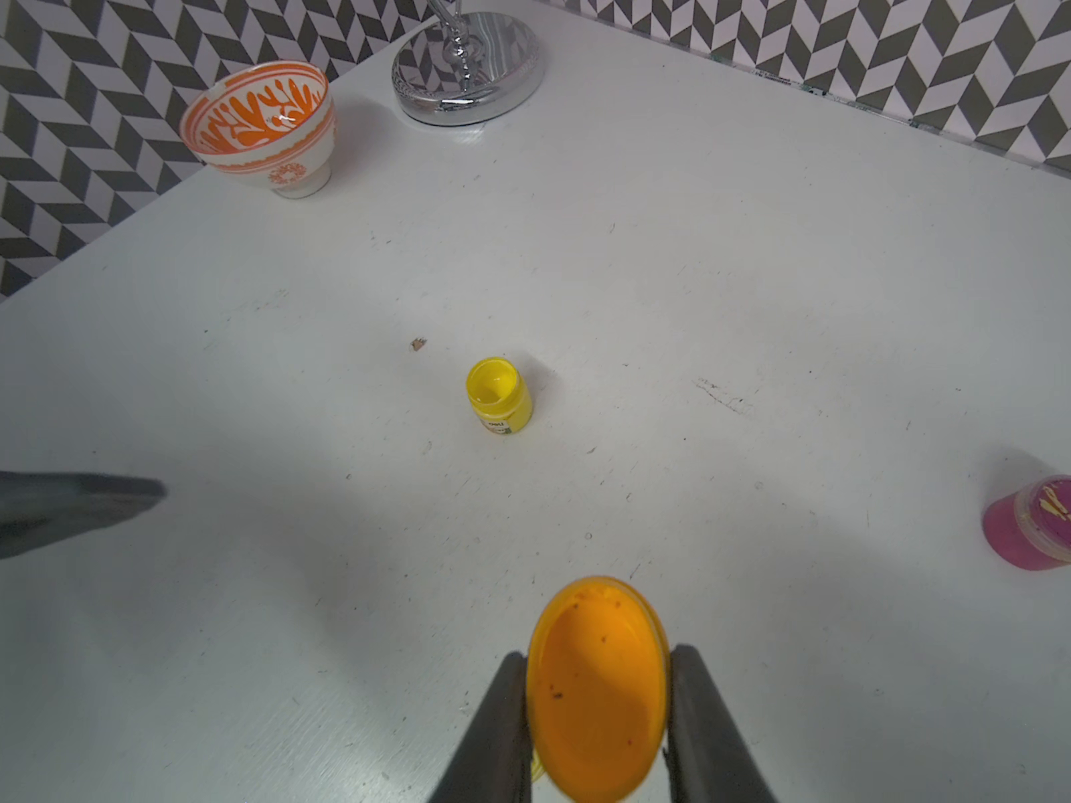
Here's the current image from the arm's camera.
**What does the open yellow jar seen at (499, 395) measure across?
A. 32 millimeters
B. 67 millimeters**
A

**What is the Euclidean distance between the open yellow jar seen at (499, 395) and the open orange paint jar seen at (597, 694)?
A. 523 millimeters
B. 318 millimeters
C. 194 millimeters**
C

